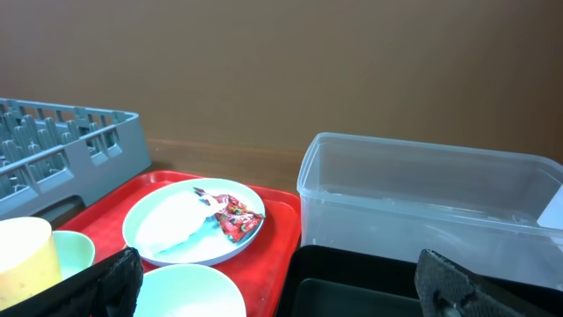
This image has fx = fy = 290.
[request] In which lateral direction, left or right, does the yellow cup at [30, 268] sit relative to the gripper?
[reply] left
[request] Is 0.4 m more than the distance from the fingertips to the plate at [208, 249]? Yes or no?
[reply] yes
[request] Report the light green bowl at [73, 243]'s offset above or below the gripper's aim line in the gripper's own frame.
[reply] down: 140 mm
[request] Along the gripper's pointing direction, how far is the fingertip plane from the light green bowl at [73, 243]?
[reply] around 166 mm
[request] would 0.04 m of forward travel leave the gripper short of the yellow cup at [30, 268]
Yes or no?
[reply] yes
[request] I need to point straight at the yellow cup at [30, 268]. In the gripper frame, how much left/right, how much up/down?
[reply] left: 197 mm / down: 101 mm
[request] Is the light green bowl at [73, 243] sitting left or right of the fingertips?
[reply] left
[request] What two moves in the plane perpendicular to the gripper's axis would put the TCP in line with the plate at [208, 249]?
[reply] left: 87 mm / down: 174 mm
